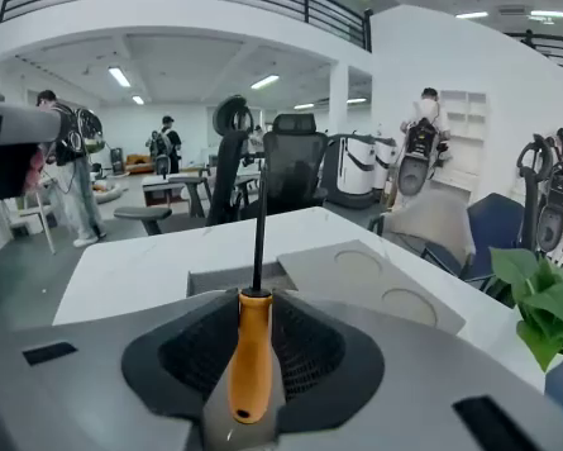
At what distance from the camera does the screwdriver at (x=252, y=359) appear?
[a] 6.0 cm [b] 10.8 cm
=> [b]
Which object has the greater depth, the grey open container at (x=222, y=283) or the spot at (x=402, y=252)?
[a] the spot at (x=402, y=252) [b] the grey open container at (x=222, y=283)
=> [a]
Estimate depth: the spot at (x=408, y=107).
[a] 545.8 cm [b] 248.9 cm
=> [b]
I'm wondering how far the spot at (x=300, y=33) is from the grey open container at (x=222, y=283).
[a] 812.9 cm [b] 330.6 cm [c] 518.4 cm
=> [b]
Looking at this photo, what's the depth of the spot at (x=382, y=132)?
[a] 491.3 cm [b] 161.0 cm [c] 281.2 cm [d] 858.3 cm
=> [c]
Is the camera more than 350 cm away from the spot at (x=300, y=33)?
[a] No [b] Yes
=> [a]
